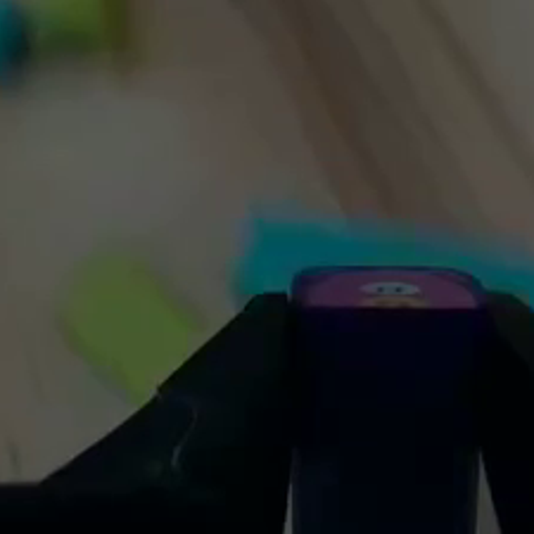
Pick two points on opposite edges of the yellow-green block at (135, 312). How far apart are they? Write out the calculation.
Real size ≈ 2.6 cm
Edges: (87, 360), (163, 285)
Apparent size = sqrt((163 - 87)^2 + (360 - 285)^2) = 107 px
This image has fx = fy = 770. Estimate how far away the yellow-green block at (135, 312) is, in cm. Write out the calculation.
Depth = focal length * real size / apparent size = 770 * 2.6 / 107 = 18.7 cm
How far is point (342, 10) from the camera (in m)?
0.233
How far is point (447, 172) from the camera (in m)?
0.206
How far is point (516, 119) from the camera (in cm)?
21.0
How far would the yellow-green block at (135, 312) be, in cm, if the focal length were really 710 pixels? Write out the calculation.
Depth = focal length * real size / apparent size = 710 * 2.6 / 107 = 17.3 cm
